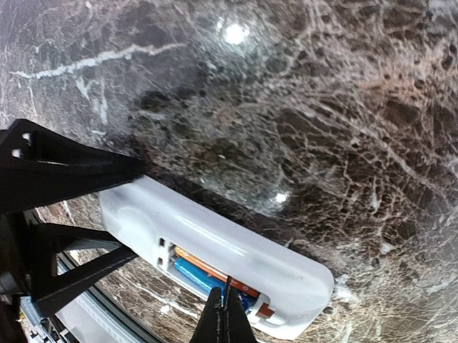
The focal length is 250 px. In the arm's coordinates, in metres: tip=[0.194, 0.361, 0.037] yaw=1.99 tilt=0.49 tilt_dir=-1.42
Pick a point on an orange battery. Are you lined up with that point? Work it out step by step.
Orange battery: at (213, 271)
Spot straight below the gripper: (246, 263)
Error right in the picture ≈ -0.009 m
Error up in the picture ≈ 0.005 m, after correcting for the viewing angle (in raw pixels, the point is below the landing spot)
Picture right, in the arm's axes = (cos(yaw), sin(yaw)) = (cos(1.99), sin(1.99)) = (-0.407, 0.913)
Picture up, in the arm's axes = (-sin(yaw), cos(yaw)) = (-0.913, -0.407)
Move = error right × picture right + error up × picture up = -0.009 × (-0.407, 0.913) + 0.005 × (-0.913, -0.407) = (-0.001, -0.010) m
New position = tip + move = (0.194, 0.361) + (-0.001, -0.010) = (0.193, 0.351) m
Distance to move = √((-0.001)² + (-0.010)²) = 0.010 m
Lined up (within 0.02 m)? 0.010 < 0.02, so yes
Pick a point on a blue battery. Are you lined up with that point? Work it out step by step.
Blue battery: at (199, 276)
Spot straight below the gripper: (246, 263)
Error right in the picture ≈ -0.016 m
Error up in the picture ≈ -0.001 m
Picture right, in the arm's axes = (cos(yaw), sin(yaw)) = (cos(1.99), sin(1.99)) = (-0.407, 0.913)
Picture up, in the arm's axes = (-sin(yaw), cos(yaw)) = (-0.913, -0.407)
Move = error right × picture right + error up × picture up = -0.016 × (-0.407, 0.913) + (-0.001) × (-0.913, -0.407) = (0.007, -0.014) m
New position = tip + move = (0.194, 0.361) + (0.007, -0.014) = (0.201, 0.347) m
Distance to move = √(0.007² + (-0.014)²) = 0.016 m
Lined up (within 0.02 m)? 0.016 < 0.02, so yes
